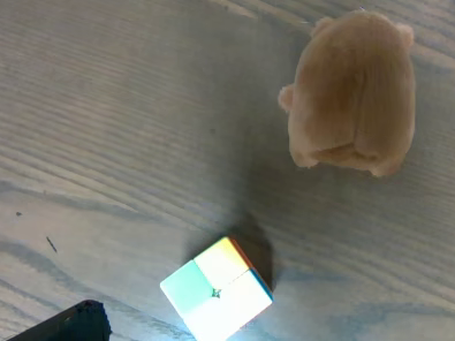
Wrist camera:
(1) In 'from the camera, the plush is on the ___ of the small multicoloured cube at x=215, y=290', which option is incorrect, left or right?
[a] right [b] left
Solution: b
(2) After the wrist spins the camera half a turn around its viewing axis, where would the plush be relative to the small multicoloured cube at x=215, y=290: right or left?
[a] left [b] right
Solution: a
